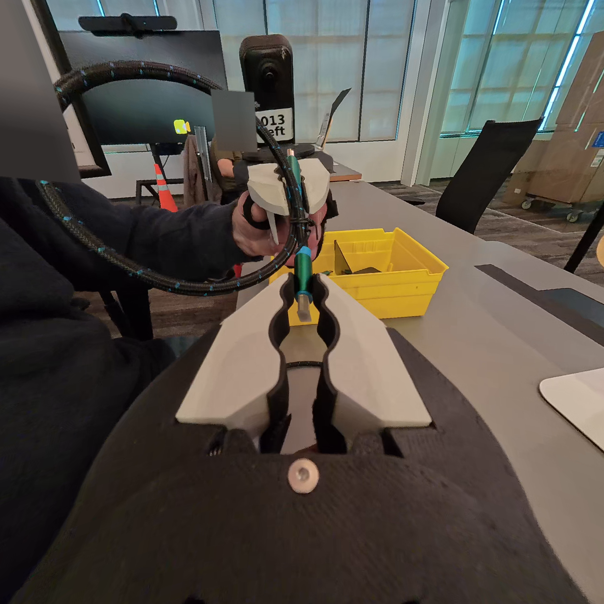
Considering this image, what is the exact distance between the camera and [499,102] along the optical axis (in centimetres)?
432.8

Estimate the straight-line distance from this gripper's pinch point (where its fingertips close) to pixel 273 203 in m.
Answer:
0.064

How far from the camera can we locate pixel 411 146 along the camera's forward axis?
468.1 cm

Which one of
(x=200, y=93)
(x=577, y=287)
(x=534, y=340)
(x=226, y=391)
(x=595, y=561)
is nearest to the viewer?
(x=226, y=391)

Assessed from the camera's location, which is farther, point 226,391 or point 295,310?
point 295,310

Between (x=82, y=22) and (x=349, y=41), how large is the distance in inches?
138.12

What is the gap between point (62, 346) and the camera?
23.0cm

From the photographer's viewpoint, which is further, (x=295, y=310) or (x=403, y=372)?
(x=295, y=310)

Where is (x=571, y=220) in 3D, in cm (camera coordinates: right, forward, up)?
(302.5, 284.2, 90.8)

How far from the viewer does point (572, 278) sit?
1.858ft

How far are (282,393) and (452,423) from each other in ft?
0.148

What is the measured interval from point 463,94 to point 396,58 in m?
1.269

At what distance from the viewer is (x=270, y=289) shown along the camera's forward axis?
11.6 cm

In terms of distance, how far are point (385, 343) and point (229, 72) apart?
17.562 ft

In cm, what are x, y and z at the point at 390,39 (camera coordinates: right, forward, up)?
(139.8, 398.5, 412.4)

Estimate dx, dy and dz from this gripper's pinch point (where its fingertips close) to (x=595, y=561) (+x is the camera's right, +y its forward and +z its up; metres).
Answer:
(0.232, 0.048, -0.220)

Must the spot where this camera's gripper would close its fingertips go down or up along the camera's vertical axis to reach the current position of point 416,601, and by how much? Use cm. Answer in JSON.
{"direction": "down", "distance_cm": 5.8}

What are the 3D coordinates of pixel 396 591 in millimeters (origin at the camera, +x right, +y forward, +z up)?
(14, 37, -43)

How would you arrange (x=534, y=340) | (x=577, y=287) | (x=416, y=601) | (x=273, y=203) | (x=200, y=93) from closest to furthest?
(x=416, y=601), (x=273, y=203), (x=534, y=340), (x=577, y=287), (x=200, y=93)

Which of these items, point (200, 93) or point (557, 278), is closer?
point (557, 278)

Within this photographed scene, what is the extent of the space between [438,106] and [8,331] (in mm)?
5811

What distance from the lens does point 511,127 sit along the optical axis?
39.85 inches

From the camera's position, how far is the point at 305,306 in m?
0.134

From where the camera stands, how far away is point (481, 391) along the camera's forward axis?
0.333 m

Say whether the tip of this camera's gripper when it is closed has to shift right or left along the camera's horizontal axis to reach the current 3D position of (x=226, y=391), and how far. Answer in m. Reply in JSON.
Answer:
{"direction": "left", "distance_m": 0.021}

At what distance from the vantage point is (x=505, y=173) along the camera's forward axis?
3.179 feet

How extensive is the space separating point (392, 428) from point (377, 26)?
5.830m
